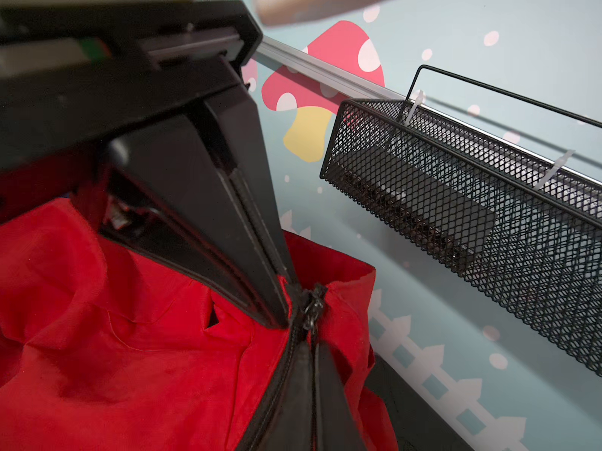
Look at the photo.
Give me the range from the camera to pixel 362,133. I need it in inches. 9.4
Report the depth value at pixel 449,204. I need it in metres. 0.202
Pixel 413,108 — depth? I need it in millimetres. 332
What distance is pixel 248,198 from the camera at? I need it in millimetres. 86
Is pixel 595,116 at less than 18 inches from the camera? Yes.
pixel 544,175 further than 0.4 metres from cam No.
